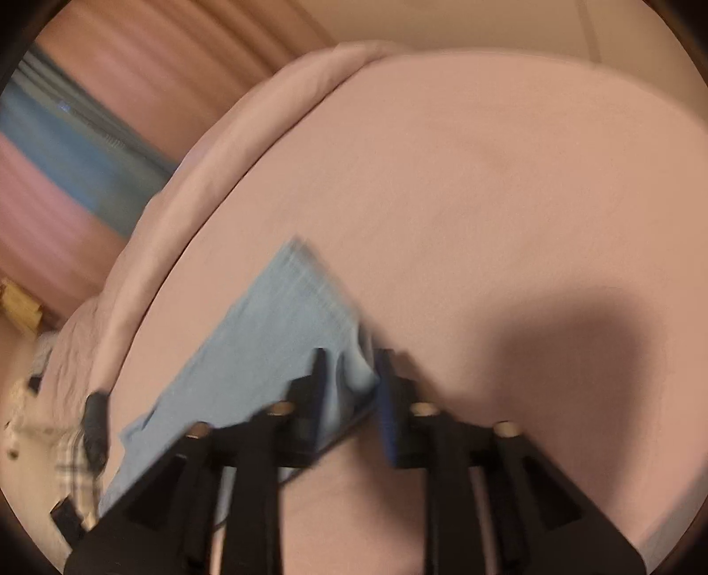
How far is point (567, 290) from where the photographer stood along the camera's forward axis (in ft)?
0.332

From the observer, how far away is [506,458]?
0.055 m

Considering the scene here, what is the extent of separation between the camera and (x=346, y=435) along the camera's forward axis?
126 mm

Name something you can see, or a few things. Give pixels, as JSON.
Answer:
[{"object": "pants", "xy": [275, 336]}]

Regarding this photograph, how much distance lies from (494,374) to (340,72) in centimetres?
60.5

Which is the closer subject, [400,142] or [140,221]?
[400,142]

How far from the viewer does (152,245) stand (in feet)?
1.575

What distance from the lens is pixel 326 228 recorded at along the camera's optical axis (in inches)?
8.55

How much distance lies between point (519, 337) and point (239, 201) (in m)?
0.433

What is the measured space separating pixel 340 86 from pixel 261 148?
0.714ft

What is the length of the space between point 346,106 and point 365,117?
92 mm

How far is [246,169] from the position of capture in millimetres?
478

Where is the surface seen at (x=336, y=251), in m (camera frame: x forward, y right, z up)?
(0.197, -0.014, 0.026)

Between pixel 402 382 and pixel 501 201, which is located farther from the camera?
pixel 501 201

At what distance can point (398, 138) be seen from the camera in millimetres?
234

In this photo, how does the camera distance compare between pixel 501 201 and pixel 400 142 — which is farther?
pixel 400 142

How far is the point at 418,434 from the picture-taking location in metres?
0.070

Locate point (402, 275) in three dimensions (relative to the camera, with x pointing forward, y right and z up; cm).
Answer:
(15.8, 2.7, 0.7)
